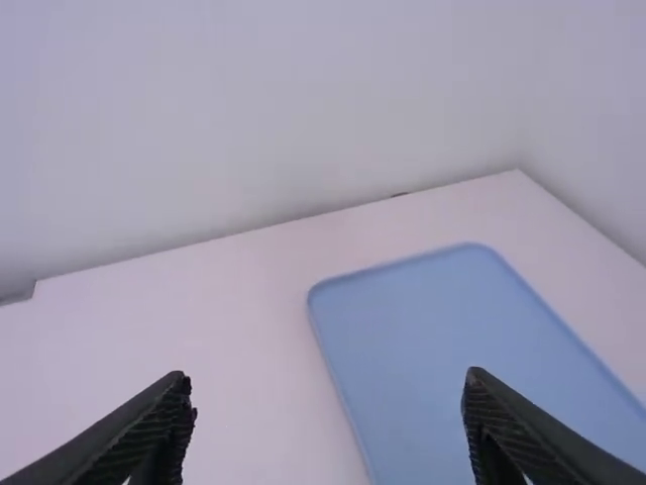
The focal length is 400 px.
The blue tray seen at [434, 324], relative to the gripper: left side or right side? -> Relative to the gripper, the blue tray is on the right.
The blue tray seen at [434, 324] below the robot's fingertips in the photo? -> No.
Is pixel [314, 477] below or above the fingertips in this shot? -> Pixel [314, 477] appears below the fingertips in the shot.
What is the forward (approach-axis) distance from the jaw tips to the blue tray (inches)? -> Depth-wise, along the approach, the blue tray lies in front of the fingers by 12.1 inches.
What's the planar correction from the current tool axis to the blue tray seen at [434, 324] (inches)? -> In the gripper frame, pointing the fingers straight at the blue tray seen at [434, 324] calls for a shift of 5.0 inches to the right and 8.3 inches down.
